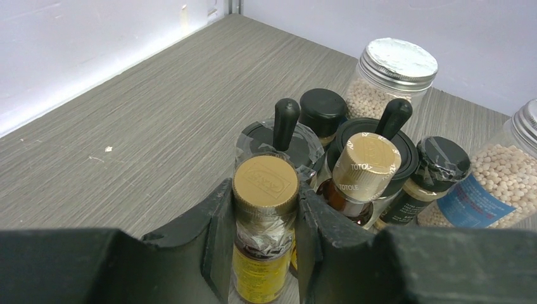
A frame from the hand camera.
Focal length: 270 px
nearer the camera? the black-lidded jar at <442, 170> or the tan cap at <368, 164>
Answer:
tan cap
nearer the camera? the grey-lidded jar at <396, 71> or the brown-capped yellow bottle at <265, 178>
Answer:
brown-capped yellow bottle
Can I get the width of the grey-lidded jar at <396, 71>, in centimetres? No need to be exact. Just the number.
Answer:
6
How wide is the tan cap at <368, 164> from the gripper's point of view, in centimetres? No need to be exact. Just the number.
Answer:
3
